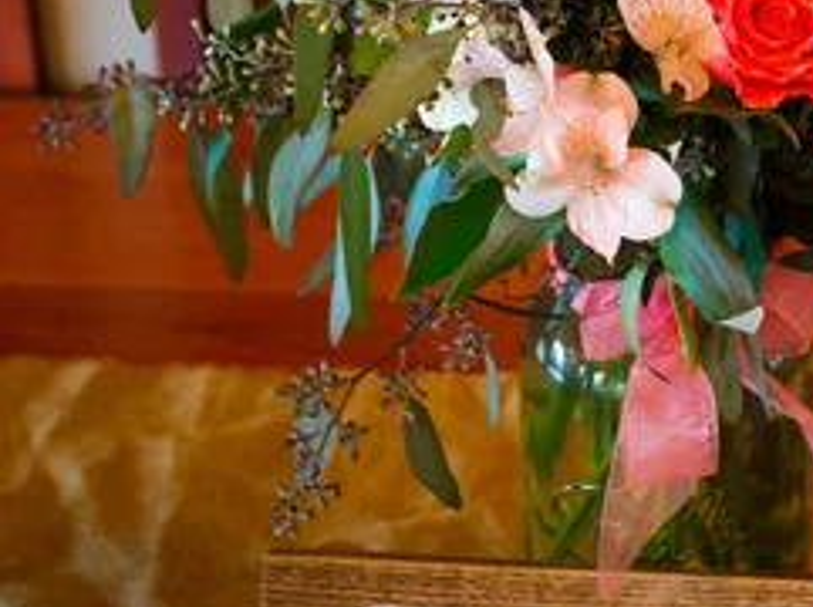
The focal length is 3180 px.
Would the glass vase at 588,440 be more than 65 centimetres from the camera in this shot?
yes
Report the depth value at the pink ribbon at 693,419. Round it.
Depth: 98 centimetres.
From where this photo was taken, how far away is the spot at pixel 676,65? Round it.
Depth: 89 centimetres.
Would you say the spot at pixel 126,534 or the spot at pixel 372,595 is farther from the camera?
My answer is the spot at pixel 126,534.
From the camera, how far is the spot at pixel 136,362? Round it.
About 133 centimetres.
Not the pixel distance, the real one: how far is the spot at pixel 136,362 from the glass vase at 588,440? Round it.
About 34 centimetres apart.
